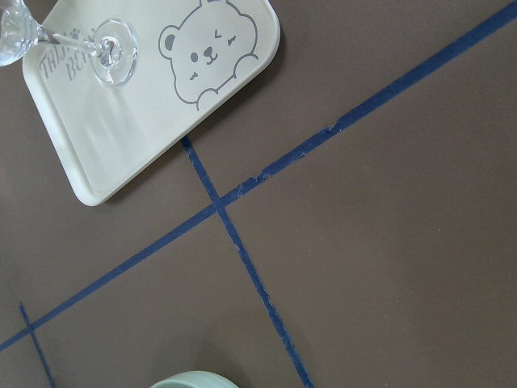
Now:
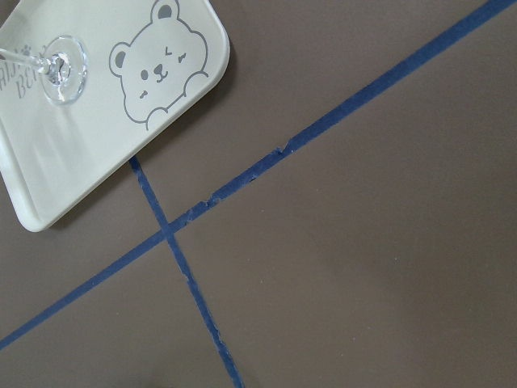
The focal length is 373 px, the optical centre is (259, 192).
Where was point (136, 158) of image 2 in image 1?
[187, 137]
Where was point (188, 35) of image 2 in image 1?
[238, 19]
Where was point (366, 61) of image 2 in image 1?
[415, 42]
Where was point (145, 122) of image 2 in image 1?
[196, 103]
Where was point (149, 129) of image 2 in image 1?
[199, 110]
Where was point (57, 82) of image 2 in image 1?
[108, 64]
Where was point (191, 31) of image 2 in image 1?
[240, 14]
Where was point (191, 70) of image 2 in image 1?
[240, 53]
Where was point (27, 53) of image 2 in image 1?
[76, 36]
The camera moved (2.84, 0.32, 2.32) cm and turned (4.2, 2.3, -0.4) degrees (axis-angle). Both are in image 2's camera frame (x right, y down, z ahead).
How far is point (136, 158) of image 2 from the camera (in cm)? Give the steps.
Same point in image 1: (187, 137)
Lens distortion: small
Corrected for the turn = (187, 137) rotated by (-4.2, -2.3, 0.4) degrees = (172, 164)
Shift in x = 172 − 136 = 36 px
Pixels from centre = 172 − 259 = -87 px
Depth = (focal length × move right − pixels from centre × move ahead) / shift = (373 × 2.84 − (-87) × 2.32) / 36 = (1059.32 − (-201.84)) / 36 = 1261.16 / 36 = 35.0 cm
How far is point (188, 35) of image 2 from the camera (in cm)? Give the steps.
Same point in image 1: (238, 19)
Lens distortion: small
Corrected for the turn = (238, 19) rotated by (-4.2, -2.3, 0.4) degrees = (225, 51)
Shift in x = 225 − 188 = 37 px
Pixels from centre = 225 − 259 = -34 px
Depth = (focal length × move right − pixels from centre × move ahead) / shift = (373 × 2.84 − (-34) × 2.32) / 37 = (1059.32 − (-78.88)) / 37 = 1138.2 / 37 = 30.8 cm
